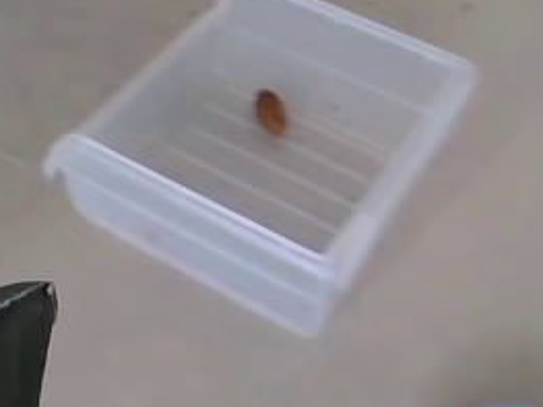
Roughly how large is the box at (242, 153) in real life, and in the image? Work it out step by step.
True size ~ 10.7 cm
Endpoints: (174, 267), (331, 5)
Size in pixels = sqrt((331 - 174)**2 + (267 - 5)**2) = 305 px
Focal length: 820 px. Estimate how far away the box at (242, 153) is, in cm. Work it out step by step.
Depth = focal length * true size / size in pixels = 820 * 10.7 / 305 = 28.8 cm
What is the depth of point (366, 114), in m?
0.301
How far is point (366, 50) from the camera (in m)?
0.284
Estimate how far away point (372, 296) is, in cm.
26.3
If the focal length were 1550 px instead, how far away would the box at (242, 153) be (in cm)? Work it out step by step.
Depth = focal length * true size / size in pixels = 1550 * 10.7 / 305 = 54.4 cm
